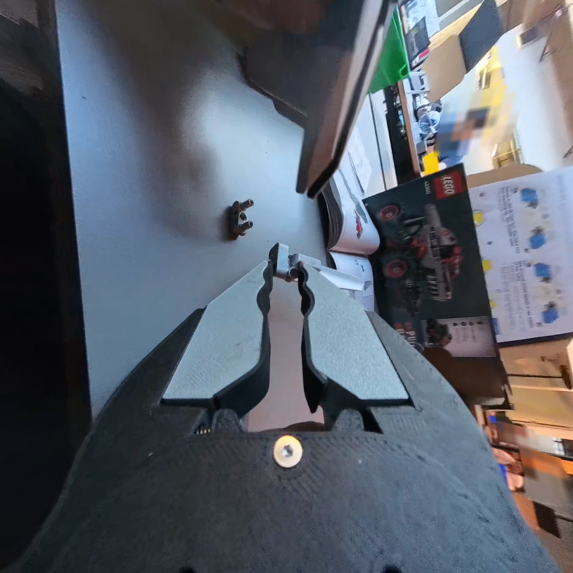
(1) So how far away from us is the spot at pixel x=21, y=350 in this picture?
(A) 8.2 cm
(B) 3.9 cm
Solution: A
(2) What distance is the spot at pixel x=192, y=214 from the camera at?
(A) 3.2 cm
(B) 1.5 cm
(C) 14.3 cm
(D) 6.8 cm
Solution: C
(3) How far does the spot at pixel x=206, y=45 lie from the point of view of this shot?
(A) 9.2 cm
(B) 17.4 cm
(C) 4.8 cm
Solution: B
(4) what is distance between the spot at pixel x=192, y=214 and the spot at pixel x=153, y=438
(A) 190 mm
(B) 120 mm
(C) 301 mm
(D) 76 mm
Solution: B
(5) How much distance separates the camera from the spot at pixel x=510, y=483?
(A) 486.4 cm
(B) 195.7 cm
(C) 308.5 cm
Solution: C
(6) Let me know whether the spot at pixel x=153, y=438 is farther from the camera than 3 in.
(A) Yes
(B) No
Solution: B
